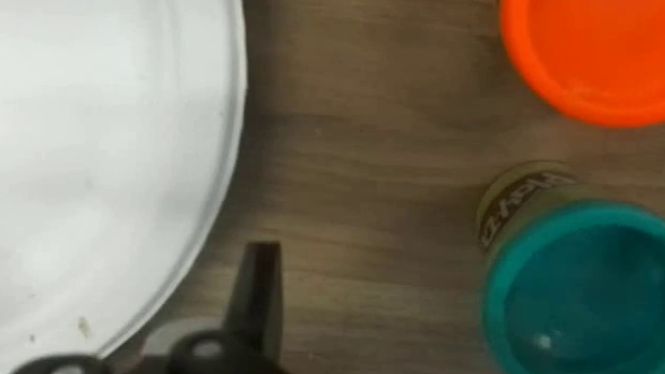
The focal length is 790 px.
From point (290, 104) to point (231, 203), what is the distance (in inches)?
1.36

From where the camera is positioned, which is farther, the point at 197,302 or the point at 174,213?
the point at 197,302

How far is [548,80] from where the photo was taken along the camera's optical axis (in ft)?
0.522

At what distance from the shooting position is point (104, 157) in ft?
0.728

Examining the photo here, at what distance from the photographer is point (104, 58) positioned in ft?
0.698

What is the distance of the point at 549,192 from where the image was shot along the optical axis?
18.9 cm

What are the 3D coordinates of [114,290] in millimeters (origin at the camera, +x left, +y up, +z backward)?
(60, -28, -218)

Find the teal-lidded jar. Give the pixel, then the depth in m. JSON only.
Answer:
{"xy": [593, 310], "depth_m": 0.182}

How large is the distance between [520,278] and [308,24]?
0.088 m

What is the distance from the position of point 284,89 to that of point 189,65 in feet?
0.107

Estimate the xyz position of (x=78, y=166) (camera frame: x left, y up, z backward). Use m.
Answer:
(0.071, 0.006, -0.223)

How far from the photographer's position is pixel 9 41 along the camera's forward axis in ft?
0.696

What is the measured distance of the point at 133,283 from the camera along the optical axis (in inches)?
8.50

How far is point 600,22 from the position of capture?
6.20 inches

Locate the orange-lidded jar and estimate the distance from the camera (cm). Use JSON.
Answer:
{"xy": [632, 2], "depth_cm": 15.6}

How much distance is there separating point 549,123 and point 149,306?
12.2 centimetres

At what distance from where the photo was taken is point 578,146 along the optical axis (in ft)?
0.731

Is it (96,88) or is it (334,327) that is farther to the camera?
(334,327)
